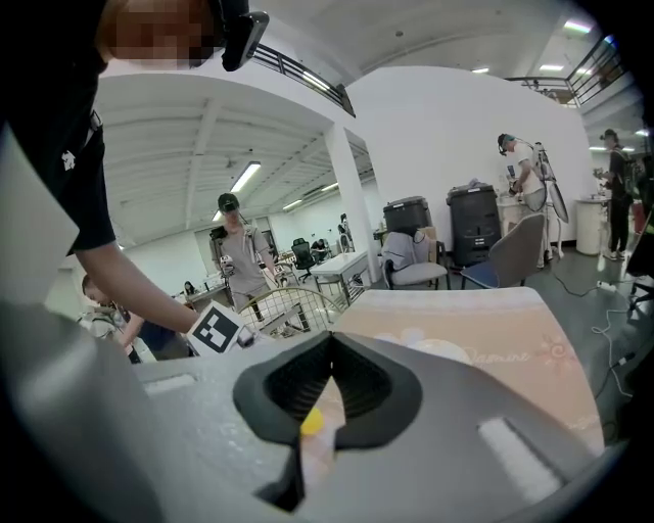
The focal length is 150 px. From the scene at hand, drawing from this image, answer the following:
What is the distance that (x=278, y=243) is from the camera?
15.908 ft

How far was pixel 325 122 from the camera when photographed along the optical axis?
1691 mm

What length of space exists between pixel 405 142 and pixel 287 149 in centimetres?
209.7

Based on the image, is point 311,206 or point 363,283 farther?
point 311,206

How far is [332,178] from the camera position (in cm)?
466.9

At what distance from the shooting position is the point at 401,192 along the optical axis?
2.389 meters

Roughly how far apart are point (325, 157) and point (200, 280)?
5.210m

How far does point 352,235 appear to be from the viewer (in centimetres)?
213.8

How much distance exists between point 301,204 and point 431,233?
174.85 inches

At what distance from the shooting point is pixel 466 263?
4.980ft

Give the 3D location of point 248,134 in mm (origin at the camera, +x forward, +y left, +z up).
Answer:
(1715, 1199, 1743)

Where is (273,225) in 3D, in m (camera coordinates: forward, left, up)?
(4.731, 1.899, 0.982)

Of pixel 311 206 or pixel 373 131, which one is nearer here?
pixel 373 131

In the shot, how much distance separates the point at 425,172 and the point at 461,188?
86.9 cm

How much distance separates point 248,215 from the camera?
14.345ft

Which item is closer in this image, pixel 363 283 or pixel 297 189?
pixel 363 283

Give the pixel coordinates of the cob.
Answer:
(311, 421)

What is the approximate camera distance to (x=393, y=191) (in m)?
2.452
